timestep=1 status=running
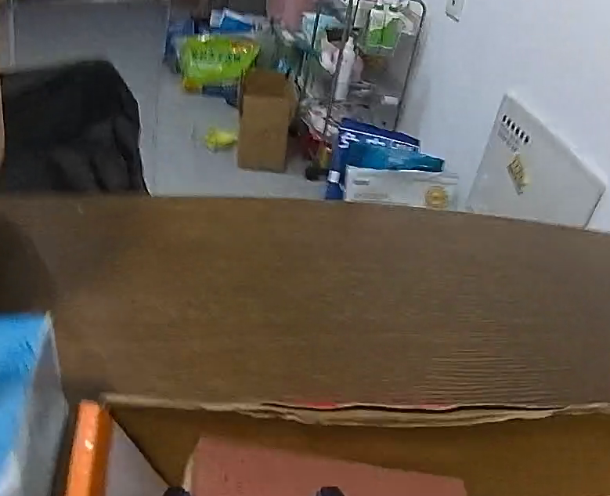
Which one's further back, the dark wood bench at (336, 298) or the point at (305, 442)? the dark wood bench at (336, 298)
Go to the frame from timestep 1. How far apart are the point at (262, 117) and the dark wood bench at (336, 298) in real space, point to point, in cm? 162.9cm
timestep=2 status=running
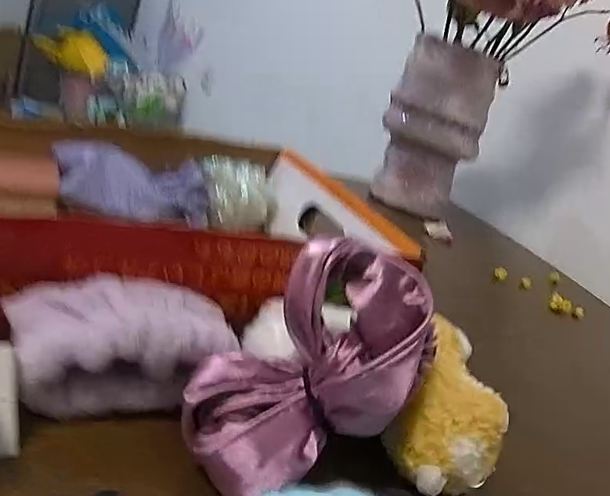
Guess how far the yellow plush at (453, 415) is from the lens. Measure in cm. 23.8cm
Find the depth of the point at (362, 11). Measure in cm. 127.1cm
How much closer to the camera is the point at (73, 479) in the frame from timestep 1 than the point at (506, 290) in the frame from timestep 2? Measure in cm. 47.1cm
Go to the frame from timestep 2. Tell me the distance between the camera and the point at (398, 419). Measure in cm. 24.5cm
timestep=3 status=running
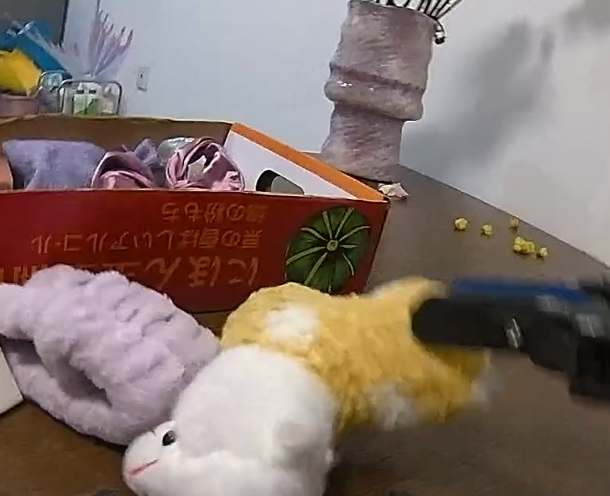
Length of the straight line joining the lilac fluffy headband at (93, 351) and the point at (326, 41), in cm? 111.0cm
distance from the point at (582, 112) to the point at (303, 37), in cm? 68.5cm
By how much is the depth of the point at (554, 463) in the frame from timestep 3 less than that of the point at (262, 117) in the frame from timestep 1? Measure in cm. 161.6cm
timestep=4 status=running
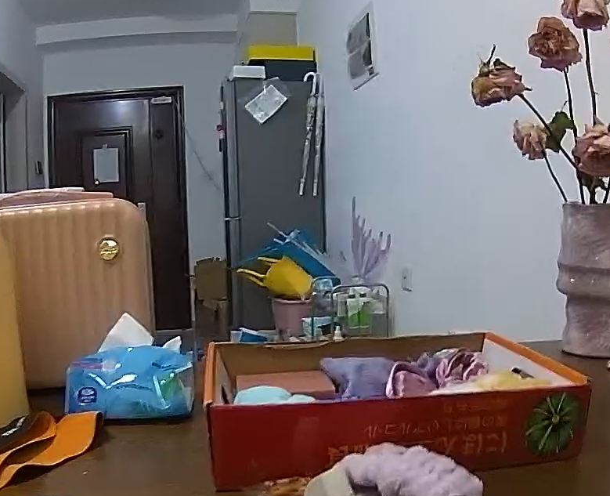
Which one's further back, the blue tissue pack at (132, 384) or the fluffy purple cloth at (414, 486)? the blue tissue pack
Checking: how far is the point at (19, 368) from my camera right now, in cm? 55.3cm
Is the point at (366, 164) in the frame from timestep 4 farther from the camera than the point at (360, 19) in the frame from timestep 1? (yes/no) yes
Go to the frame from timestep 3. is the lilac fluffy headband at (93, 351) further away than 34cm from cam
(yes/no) no
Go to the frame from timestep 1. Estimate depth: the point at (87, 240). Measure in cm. 31.3cm
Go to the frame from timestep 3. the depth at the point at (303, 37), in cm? 123.7cm
